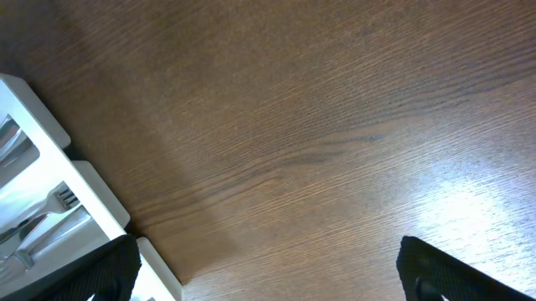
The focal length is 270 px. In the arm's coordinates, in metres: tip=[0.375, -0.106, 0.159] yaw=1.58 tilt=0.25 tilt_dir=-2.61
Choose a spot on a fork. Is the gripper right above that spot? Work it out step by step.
Fork: pixel (62, 200)
Where the gripper would land: (288, 148)
Gap right in the image ≈ -0.248 m
Gap up in the image ≈ -0.066 m
Image right, in the arm's axes = (cos(yaw), sin(yaw)) = (cos(1.58), sin(1.58)) = (-0.009, 1.000)
Image up, in the arm's axes = (-sin(yaw), cos(yaw)) = (-1.000, -0.009)
Move = gap right × image right + gap up × image up = -0.248 × (-0.009, 1.000) + (-0.066) × (-1.000, -0.009) = (0.068, -0.247) m
Target = tip + move = (0.375, -0.106) + (0.068, -0.247) = (0.443, -0.353) m
Distance to move = √(0.068² + (-0.247)²) = 0.256 m
Lined up (within 0.02 m)? 0.256 ≥ 0.02, so no
